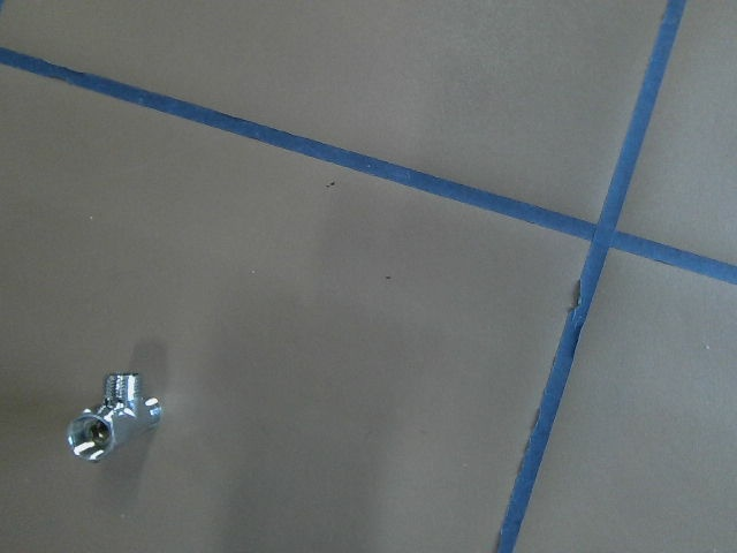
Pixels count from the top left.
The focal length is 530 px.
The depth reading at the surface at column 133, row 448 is 31.8 cm.
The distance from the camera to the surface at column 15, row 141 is 33.2 cm.
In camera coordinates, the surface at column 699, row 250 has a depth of 30.1 cm.
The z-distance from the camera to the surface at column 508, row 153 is 31.0 cm.
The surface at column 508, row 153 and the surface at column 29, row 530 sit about 36.5 cm from each other.
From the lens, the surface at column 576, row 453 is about 30.1 cm away.
